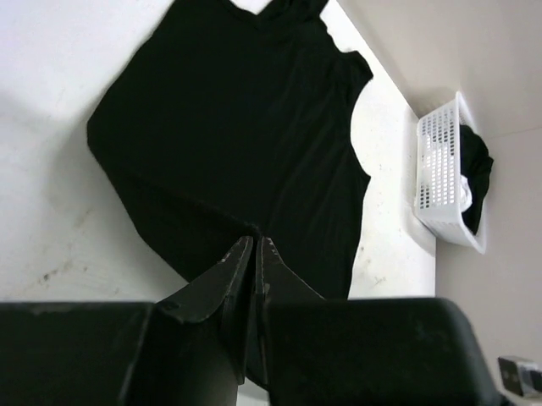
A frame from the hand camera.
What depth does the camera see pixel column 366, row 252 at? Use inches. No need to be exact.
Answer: 23
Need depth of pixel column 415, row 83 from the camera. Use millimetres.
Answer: 795
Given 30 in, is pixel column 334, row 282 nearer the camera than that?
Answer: Yes.
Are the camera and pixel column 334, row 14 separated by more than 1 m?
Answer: No.
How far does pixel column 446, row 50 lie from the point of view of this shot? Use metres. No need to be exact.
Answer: 0.69
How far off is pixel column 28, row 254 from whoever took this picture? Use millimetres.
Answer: 233
